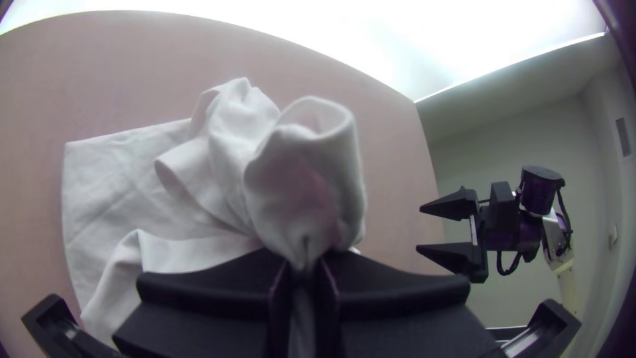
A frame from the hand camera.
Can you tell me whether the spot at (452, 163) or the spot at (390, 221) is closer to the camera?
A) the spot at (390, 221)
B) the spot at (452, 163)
A

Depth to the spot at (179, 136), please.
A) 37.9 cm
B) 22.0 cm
B

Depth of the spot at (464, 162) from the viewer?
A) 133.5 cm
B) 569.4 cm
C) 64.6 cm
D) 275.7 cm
A

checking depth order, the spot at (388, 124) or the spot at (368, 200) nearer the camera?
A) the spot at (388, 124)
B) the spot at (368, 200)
B

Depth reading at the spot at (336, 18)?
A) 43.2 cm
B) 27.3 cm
A

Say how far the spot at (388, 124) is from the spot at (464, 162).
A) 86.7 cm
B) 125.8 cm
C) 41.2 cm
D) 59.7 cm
B

